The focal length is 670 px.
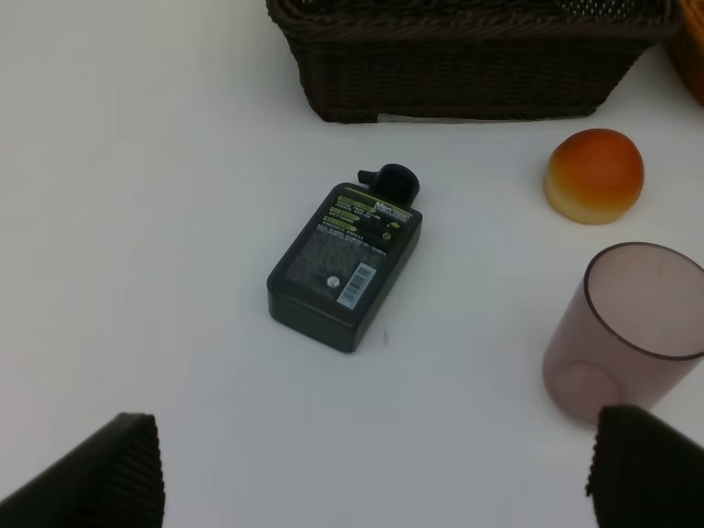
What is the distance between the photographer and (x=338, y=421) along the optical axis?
384 millimetres

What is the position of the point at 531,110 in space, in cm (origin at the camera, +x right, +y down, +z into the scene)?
(13.8, -12.6, 53.2)

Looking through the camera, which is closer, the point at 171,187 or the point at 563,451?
the point at 563,451

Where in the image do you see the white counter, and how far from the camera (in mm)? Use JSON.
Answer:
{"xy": [132, 220], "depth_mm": 460}

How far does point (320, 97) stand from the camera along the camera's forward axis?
50.5cm

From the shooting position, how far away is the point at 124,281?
0.43 metres

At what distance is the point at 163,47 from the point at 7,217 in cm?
20.3

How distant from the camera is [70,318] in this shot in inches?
16.24

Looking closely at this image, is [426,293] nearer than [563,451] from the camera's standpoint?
No

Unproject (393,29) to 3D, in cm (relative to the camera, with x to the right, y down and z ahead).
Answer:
(2.3, -15.9, 44.3)

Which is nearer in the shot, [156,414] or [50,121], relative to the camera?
[156,414]

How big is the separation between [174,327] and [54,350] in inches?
2.72

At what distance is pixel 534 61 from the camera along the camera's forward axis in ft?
1.58

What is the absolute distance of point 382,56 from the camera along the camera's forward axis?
0.47m

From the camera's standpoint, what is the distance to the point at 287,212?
18.61 inches

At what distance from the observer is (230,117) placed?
0.53 metres

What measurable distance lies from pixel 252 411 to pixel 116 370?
0.09 m

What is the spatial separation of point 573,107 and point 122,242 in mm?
356
